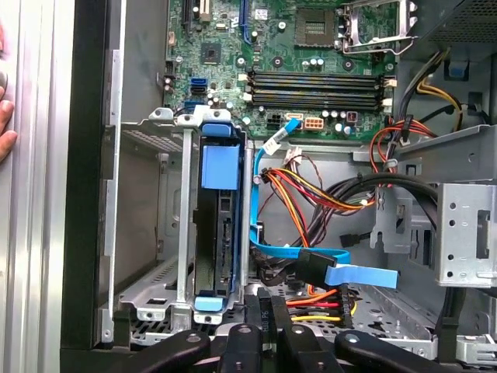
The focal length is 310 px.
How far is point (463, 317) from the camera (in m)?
0.201
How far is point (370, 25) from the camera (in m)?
0.324
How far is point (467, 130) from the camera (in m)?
0.199
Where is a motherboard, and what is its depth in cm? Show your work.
Pixel: (262, 60)
Edges: (165, 70), (394, 70)
Span in pixels = 394 − 165 = 229 px
Real span ≈ 24.2 cm
Depth = focal length × real span / span in pixels = 310 × 24.2 / 229 = 32.8 cm
